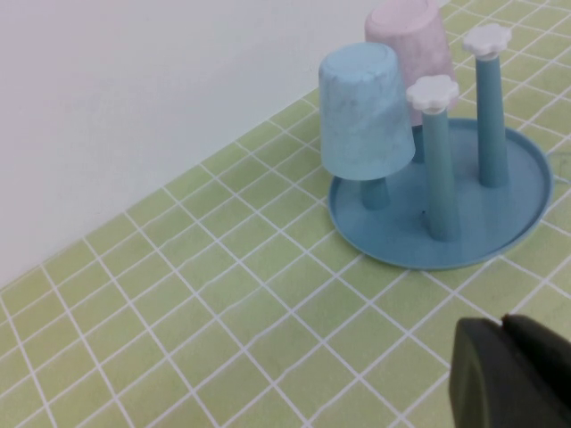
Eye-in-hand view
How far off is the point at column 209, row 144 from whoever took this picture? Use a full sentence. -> The point at column 209, row 144 is at a depth of 0.666 metres.
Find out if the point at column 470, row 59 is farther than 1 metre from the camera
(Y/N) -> N
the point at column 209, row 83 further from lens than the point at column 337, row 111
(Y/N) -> Y
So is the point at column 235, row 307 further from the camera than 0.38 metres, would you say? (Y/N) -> Y
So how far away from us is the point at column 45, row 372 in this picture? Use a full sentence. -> The camera sees the point at column 45, row 372 at a depth of 0.506 metres.
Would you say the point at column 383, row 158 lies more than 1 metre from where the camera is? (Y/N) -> N
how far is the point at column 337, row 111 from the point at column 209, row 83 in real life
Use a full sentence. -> In the real scene, the point at column 209, row 83 and the point at column 337, row 111 are separated by 0.249 metres, point to point.
